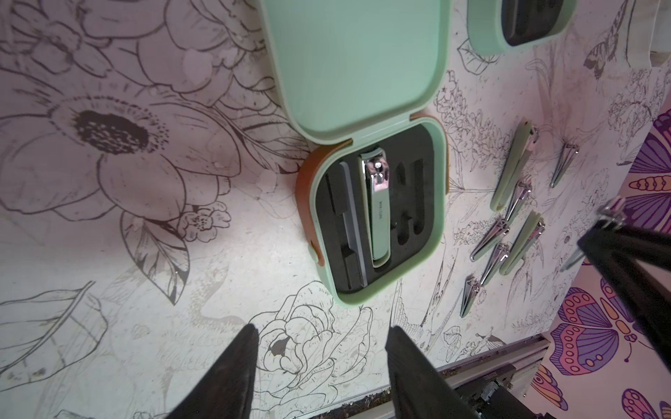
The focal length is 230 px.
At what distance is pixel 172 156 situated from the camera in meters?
0.11

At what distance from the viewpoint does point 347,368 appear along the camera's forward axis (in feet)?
0.70

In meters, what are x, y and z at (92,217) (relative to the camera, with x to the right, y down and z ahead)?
(-0.098, 0.005, 0.099)

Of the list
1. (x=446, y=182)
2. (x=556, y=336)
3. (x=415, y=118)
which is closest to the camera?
(x=415, y=118)

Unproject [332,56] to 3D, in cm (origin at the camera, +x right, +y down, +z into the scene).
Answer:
(0.4, -6.7, 11.2)

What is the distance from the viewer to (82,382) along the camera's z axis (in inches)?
4.54

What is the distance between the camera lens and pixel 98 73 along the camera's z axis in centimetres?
8.8

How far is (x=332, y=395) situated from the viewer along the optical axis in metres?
0.21

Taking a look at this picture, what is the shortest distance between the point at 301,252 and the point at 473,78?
17.9cm

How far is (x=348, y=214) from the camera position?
14.4cm

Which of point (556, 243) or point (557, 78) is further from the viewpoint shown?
point (556, 243)

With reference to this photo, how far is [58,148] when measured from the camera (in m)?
0.09

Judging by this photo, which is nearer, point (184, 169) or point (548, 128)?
point (184, 169)

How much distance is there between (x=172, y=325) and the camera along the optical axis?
0.421 feet

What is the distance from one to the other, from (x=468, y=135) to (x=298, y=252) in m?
0.17

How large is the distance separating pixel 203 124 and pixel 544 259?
50.6 centimetres

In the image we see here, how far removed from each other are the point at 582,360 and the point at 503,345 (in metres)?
0.28
